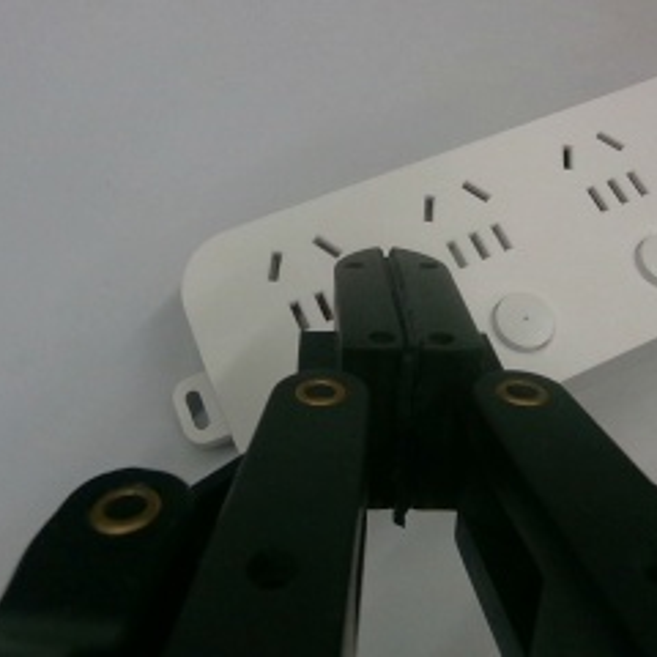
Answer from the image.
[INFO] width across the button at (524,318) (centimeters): 1.5
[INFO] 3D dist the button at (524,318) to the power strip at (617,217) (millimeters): 40
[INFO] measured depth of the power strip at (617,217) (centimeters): 15.4
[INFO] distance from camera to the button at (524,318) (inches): 5.6
